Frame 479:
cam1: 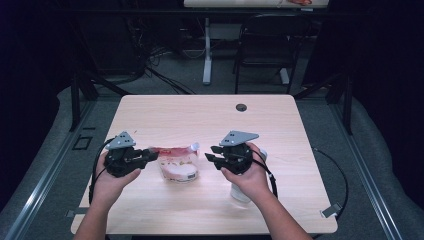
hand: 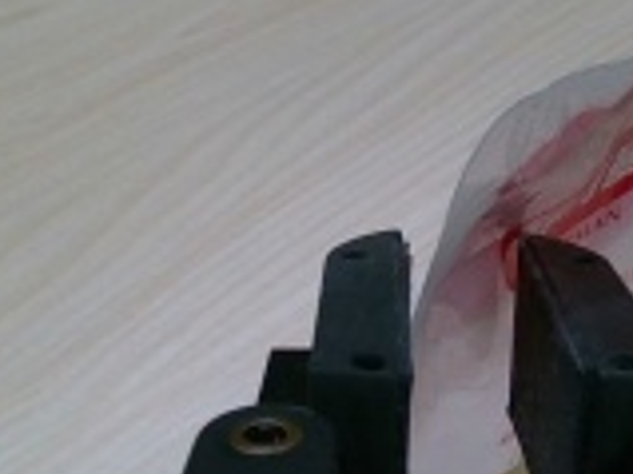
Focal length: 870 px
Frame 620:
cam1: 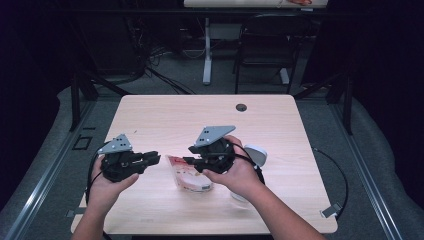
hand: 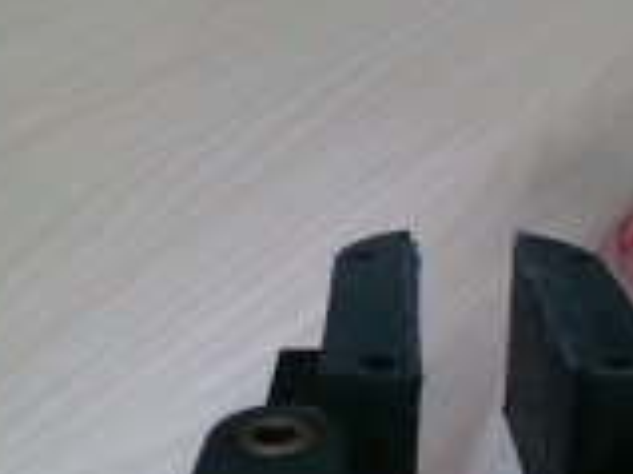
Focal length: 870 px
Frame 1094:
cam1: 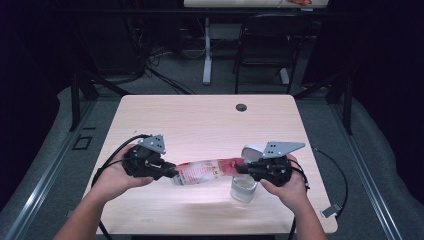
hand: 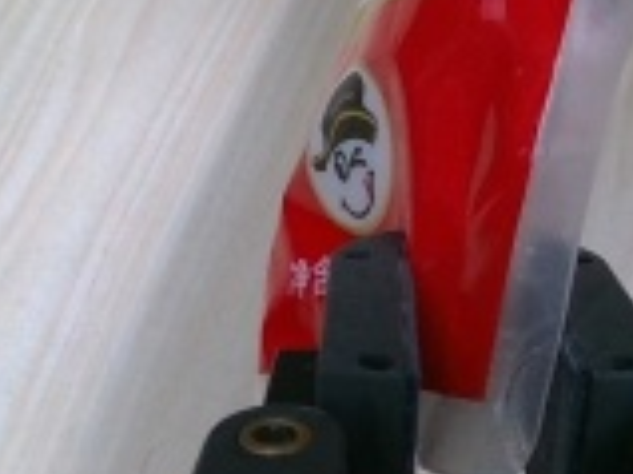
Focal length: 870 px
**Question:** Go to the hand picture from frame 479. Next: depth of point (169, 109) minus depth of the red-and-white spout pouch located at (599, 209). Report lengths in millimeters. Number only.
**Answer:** 251

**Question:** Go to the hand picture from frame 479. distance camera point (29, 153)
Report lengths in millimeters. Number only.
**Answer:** 356

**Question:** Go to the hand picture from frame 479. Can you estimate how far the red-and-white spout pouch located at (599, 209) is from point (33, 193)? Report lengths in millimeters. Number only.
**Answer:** 265

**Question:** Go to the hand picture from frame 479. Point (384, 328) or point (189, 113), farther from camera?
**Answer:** point (189, 113)

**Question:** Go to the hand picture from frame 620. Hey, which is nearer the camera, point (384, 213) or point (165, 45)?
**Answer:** point (384, 213)

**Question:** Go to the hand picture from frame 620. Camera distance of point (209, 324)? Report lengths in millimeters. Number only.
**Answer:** 335

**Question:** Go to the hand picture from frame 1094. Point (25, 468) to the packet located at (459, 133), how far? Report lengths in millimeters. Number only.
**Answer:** 217

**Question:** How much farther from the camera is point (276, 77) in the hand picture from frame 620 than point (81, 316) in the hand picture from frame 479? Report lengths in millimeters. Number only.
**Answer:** 137

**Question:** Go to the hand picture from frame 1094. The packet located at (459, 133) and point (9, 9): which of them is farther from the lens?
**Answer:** point (9, 9)

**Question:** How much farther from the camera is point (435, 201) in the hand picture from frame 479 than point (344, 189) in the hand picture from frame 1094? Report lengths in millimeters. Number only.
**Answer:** 197

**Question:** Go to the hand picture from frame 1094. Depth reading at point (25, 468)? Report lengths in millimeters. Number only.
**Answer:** 273

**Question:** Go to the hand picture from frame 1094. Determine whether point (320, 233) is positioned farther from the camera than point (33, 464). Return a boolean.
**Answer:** false

